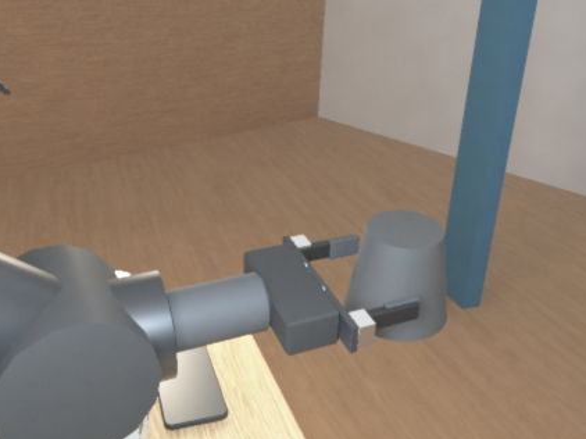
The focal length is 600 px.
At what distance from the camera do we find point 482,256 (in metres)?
2.215

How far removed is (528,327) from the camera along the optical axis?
220.9cm

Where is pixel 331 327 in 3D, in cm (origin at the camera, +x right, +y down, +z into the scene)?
(2.8, 7.8, 44.0)

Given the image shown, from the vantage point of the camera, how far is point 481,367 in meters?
1.981

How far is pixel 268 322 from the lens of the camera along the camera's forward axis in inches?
17.84

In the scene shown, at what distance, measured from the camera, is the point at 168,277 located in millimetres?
2401

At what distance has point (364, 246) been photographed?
0.493 metres

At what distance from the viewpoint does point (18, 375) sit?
1.151 feet

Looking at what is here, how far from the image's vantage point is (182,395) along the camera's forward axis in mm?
698

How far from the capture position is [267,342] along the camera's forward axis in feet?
6.702
